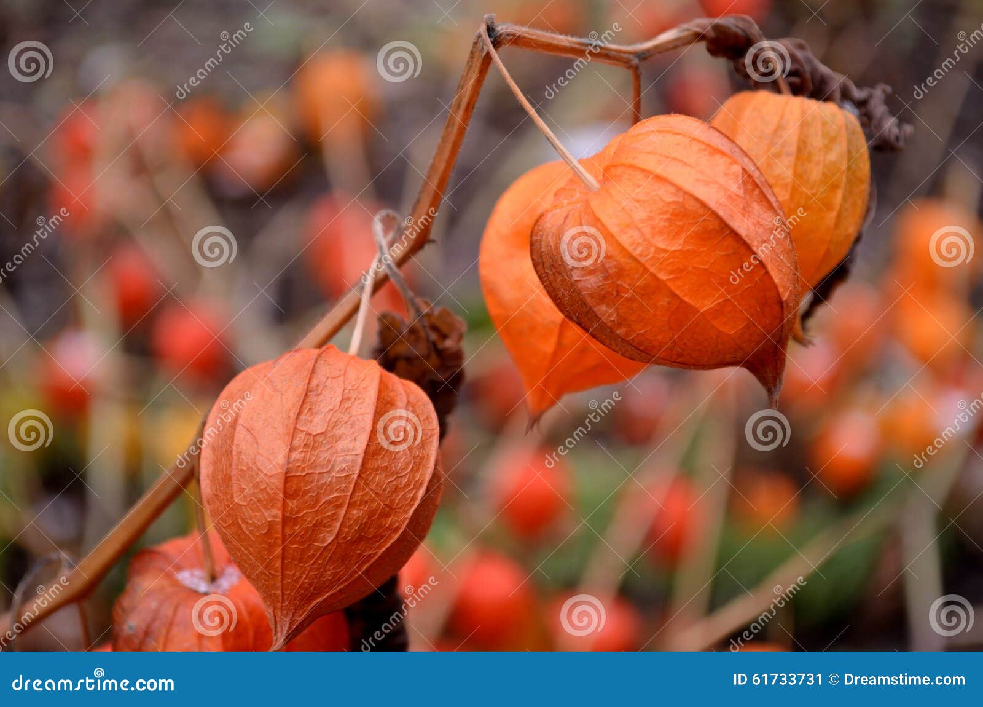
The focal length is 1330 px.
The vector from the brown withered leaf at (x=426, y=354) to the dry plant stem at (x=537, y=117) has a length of 6.3 cm.
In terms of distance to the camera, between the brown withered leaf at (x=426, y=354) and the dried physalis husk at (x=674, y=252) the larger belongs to the brown withered leaf.
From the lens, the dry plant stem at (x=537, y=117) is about 22.1 cm away.
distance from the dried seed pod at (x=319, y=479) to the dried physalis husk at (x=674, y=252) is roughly 6.8 cm
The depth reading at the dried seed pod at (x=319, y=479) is 21.7 cm.
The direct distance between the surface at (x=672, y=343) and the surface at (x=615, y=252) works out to 1.8 cm.
